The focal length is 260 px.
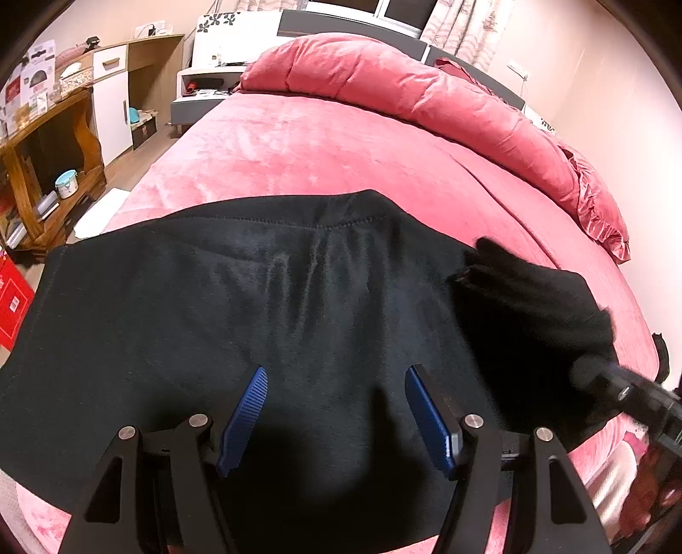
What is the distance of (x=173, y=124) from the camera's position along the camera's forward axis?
1080 millimetres

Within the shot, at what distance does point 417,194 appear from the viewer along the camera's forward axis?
291 millimetres

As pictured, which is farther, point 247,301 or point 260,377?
point 247,301

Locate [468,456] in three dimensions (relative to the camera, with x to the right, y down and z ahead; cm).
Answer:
(3.9, 4.7, 5.9)

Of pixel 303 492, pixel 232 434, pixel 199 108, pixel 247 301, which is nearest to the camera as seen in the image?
pixel 232 434

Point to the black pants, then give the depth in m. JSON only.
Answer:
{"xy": [239, 307], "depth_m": 0.150}

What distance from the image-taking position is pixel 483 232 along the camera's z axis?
11.28 inches

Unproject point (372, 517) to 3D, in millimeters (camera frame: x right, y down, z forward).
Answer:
(18, 109, 94)

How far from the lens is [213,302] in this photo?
147mm

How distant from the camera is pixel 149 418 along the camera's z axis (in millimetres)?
99

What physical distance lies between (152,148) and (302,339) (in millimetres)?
1642

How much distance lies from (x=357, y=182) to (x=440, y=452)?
0.270 m

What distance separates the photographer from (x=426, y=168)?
1.170 feet

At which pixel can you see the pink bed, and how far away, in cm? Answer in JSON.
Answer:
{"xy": [341, 149], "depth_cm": 32.0}

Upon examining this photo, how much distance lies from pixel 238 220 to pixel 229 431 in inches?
5.98

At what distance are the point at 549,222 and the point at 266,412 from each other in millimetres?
670

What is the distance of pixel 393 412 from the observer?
129 mm

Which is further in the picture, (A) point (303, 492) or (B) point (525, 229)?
(B) point (525, 229)

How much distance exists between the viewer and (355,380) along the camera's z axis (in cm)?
13.6
